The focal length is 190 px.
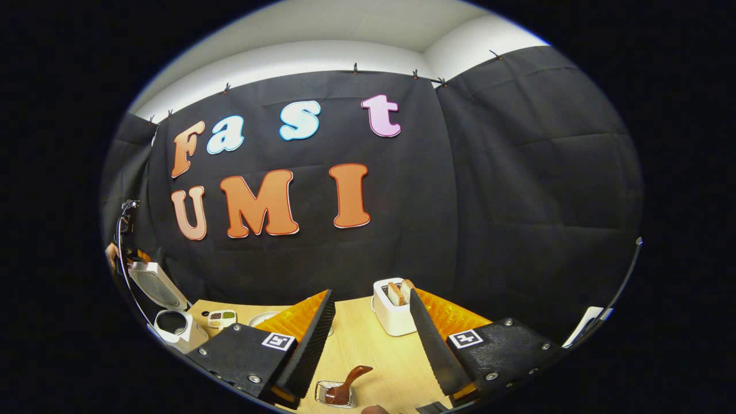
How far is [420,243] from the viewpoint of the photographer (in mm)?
896

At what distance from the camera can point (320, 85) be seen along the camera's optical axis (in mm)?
702

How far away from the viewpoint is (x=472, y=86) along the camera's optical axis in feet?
2.19

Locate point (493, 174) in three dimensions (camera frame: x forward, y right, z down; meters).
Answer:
(0.691, 0.568, -0.193)

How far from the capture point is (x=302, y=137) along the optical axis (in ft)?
2.35

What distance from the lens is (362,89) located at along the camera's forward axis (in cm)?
76.1

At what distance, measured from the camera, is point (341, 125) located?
760 mm

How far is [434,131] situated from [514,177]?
51.9 centimetres

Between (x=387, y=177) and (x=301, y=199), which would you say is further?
(x=387, y=177)

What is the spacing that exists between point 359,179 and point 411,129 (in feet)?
1.39

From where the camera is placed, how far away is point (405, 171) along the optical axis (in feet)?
2.81

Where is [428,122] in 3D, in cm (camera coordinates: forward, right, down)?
(87.7, 32.7, -56.0)

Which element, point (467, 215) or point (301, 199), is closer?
point (301, 199)

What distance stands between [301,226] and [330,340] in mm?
540

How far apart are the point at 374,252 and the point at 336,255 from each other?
176mm

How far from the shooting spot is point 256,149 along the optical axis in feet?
2.20
